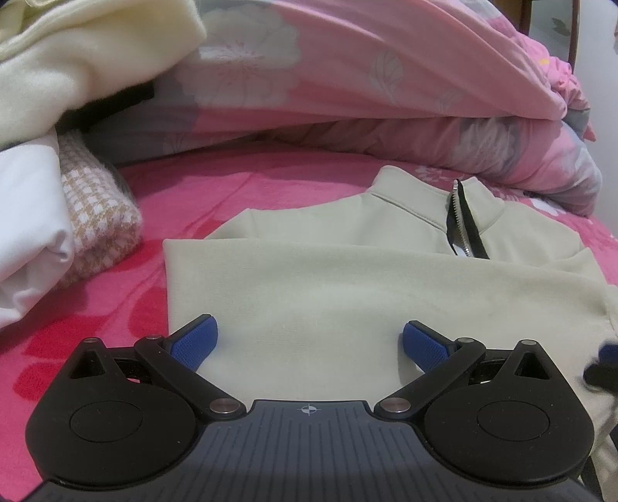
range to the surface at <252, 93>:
25.9 centimetres
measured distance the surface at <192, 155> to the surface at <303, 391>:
31.6 centimetres
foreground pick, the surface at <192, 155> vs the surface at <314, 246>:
the surface at <314, 246>
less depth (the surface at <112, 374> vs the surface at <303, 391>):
the surface at <112, 374>
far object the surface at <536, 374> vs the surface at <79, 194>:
the surface at <79, 194>
